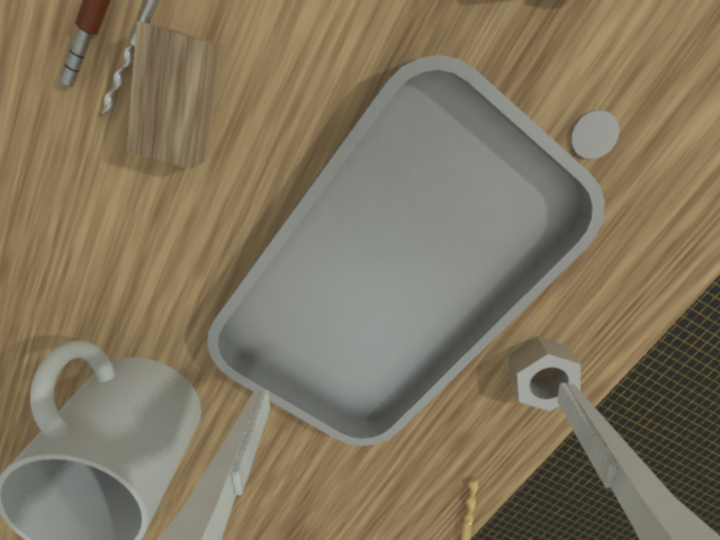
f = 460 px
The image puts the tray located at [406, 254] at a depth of 270mm.
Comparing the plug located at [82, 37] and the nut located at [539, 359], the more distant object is the nut.
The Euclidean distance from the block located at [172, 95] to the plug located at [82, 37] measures 54mm.
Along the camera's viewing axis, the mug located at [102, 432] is 248mm out.
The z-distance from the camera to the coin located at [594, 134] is 240mm.
